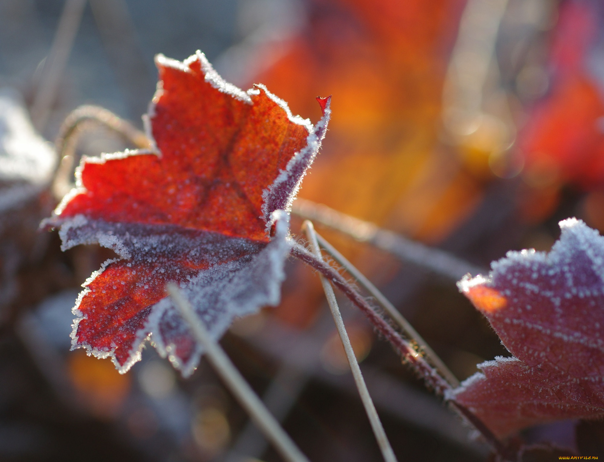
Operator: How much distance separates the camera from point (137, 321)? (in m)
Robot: Maybe 0.081 m.
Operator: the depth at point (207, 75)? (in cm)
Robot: 7.9 cm.
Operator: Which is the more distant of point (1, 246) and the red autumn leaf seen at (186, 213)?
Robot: I think point (1, 246).
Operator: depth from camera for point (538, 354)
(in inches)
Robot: Roughly 3.1 in from the viewpoint.
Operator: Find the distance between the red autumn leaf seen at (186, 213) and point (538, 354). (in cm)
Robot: Straight line: 5.1 cm.
